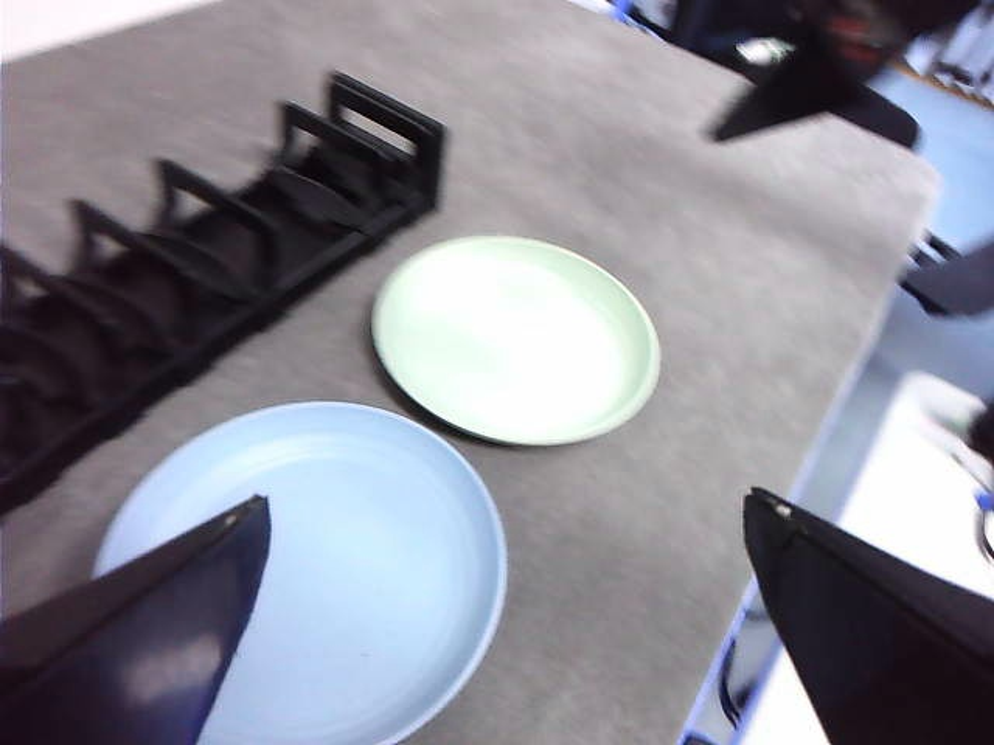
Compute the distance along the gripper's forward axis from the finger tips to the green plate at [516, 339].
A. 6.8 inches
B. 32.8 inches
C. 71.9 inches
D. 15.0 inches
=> D. 15.0 inches
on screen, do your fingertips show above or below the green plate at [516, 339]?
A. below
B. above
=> A. below
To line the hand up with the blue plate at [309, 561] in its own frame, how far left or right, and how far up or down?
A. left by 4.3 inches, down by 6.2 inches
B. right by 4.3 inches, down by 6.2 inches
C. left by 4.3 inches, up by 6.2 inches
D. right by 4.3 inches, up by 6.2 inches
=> A. left by 4.3 inches, down by 6.2 inches
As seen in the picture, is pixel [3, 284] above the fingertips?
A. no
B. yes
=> B. yes
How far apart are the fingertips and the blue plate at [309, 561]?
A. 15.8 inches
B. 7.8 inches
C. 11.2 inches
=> C. 11.2 inches
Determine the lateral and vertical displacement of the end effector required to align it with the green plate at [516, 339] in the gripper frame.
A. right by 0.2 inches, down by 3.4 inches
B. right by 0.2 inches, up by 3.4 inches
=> A. right by 0.2 inches, down by 3.4 inches
